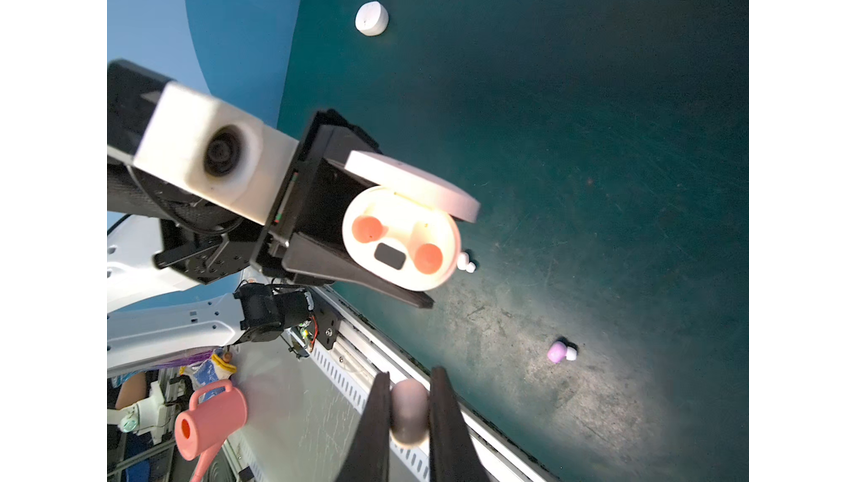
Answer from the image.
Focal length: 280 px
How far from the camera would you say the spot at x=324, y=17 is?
53.4 centimeters
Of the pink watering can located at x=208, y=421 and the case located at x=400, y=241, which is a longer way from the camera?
The pink watering can
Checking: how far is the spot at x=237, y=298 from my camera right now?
46.0 centimeters
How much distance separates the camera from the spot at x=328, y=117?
15.7 centimeters
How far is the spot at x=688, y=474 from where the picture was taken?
27.7 centimeters
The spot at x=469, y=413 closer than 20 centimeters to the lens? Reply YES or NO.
NO
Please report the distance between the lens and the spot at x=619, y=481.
30.3 centimeters
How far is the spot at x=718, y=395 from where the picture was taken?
26.5 centimeters
